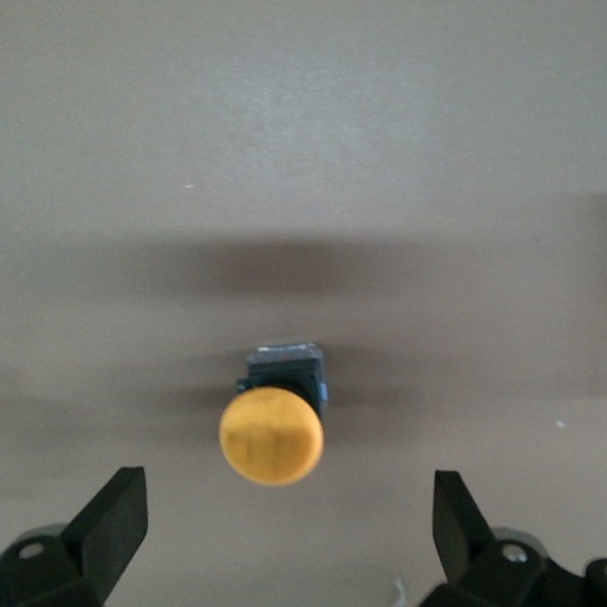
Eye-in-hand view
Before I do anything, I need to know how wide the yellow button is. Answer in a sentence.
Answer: It measures about 39 mm.
